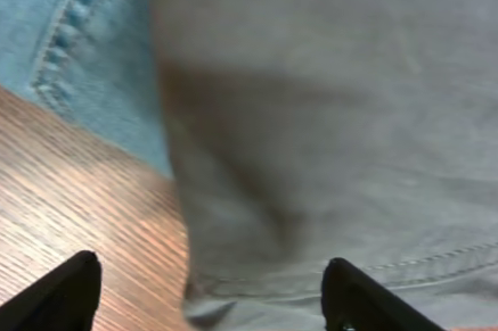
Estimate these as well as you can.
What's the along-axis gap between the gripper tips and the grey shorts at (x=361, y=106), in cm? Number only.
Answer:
10.5
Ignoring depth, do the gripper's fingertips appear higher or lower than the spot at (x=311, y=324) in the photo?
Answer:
Higher.
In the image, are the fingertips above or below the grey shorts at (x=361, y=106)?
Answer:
Below.
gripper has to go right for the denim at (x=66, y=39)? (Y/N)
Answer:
N.
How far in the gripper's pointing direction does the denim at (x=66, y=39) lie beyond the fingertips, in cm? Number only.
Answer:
9.1
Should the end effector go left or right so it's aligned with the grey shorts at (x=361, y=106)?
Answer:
right
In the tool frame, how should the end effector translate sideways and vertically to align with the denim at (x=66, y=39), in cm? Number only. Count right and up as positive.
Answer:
[-6.3, 4.2]
